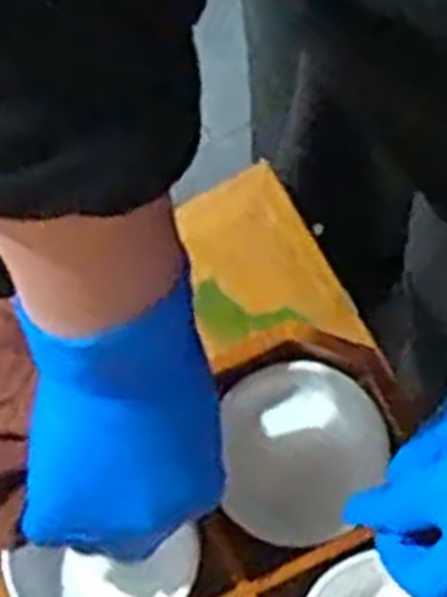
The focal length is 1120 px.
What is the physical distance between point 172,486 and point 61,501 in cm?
4.7

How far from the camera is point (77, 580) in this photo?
52.0 cm

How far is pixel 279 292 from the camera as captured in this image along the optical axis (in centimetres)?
57.8

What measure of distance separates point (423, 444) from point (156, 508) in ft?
0.350

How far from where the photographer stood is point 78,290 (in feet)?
1.248

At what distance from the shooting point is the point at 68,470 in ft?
1.424

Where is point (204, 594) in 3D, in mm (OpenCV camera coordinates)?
(-9, 133, 494)

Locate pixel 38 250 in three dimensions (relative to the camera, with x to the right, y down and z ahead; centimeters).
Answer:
(-6.2, -1.6, 37.8)

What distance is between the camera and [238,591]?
489 mm

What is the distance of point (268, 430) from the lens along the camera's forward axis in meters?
0.545

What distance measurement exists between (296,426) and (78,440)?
0.149 m

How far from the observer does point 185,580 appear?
512 millimetres

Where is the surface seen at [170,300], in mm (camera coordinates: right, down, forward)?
(-19, 1, 399)

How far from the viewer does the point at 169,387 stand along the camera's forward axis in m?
0.415

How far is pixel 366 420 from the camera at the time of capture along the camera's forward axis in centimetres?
53.6
